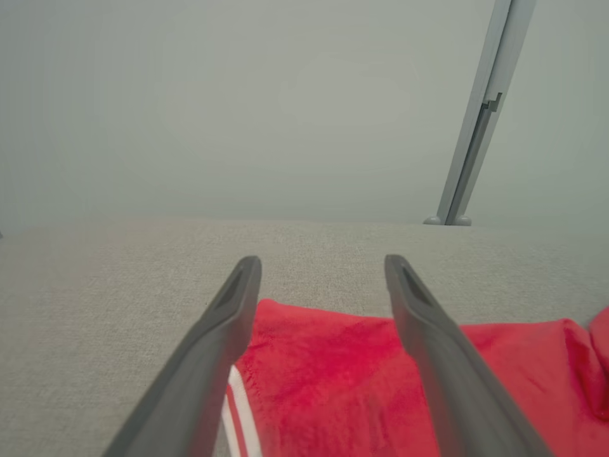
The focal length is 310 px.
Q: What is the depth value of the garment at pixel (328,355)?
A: around 6.7in
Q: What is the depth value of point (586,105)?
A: around 22.7in
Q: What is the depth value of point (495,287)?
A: around 10.4in
